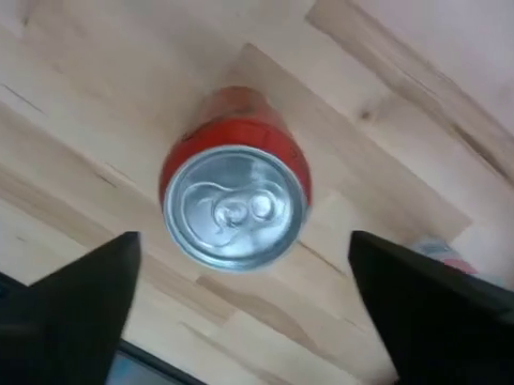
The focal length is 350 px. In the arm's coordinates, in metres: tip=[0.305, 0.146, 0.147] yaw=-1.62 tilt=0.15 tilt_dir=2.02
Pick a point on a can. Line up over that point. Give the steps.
Can: at (235, 175)
Where the gripper would land: (256, 211)
Offset right in the image: about -0.008 m
Offset up in the image: about 0.014 m
Image right, in the arm's axes = (cos(yaw), sin(yaw)) = (cos(-1.62), sin(-1.62)) = (-0.049, -0.999)
Image up, in the arm's axes = (-sin(yaw), cos(yaw)) = (0.999, -0.049)
Move = offset right * image right + offset up * image up = -0.008 * (-0.049, -0.999) + 0.014 * (0.999, -0.049) = (0.014, 0.007) m
New position = tip + move = (0.305, 0.146) + (0.014, 0.007) = (0.319, 0.153) m
Length of the move = sqrt(0.014^2 + 0.007^2) = 0.016 m
Already lined up (within 0.02 m)? 0.016 < 0.02, so yes
